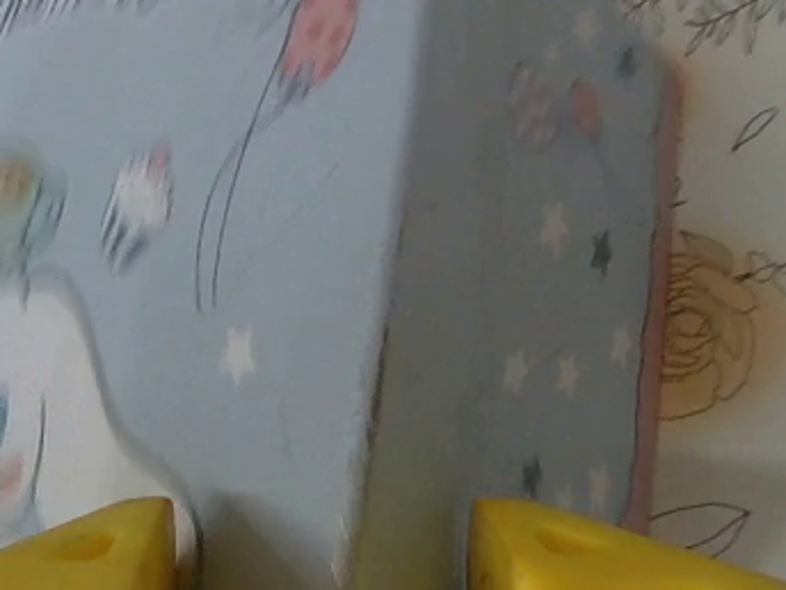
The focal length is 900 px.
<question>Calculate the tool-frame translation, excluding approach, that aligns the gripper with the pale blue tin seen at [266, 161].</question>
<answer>0.7 centimetres to the left / 3.4 centimetres up</answer>
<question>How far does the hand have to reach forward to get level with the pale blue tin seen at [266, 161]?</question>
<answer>2.3 centimetres</answer>
